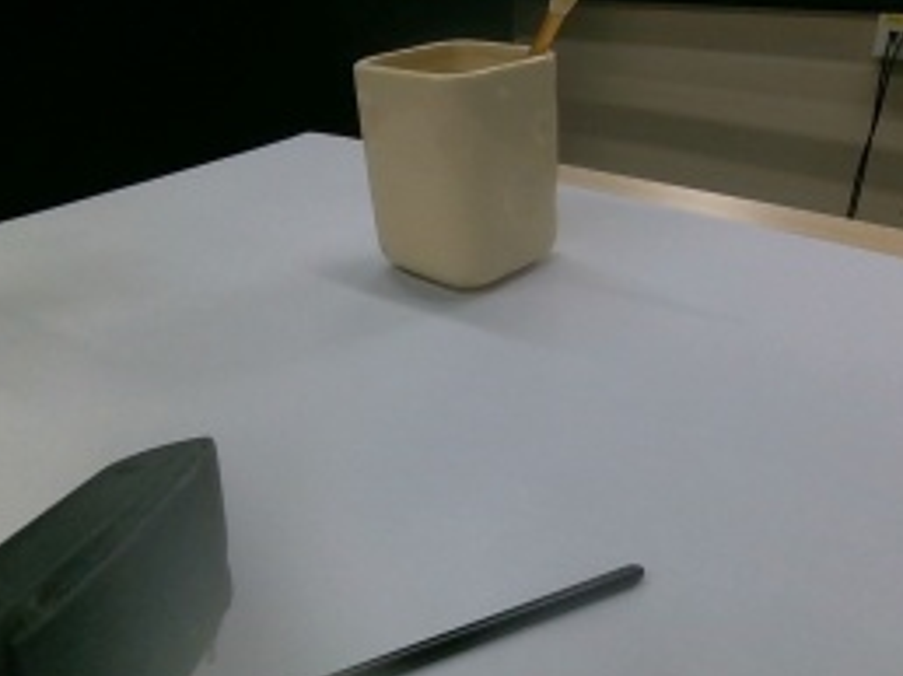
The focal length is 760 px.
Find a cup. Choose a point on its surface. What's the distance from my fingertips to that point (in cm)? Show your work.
Where the fingertips would meet: pixel (576, 474), depth ≈ 11.2 cm
Cup: pixel (460, 110), depth ≈ 34.7 cm
Forward = object depth − fingertip depth = 34.7 − 11.2 = 23.5 cm
Right of the fingertips ≈ -3.4 cm
Down from the fingertips ≈ -14.9 cm
Total distance = √(forward² + right² + down²) = √(23.5² + (-3.4)² + (-14.9)²) = 28.0 cm
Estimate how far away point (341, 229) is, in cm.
48.9
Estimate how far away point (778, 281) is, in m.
0.402
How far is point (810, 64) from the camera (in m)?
1.351
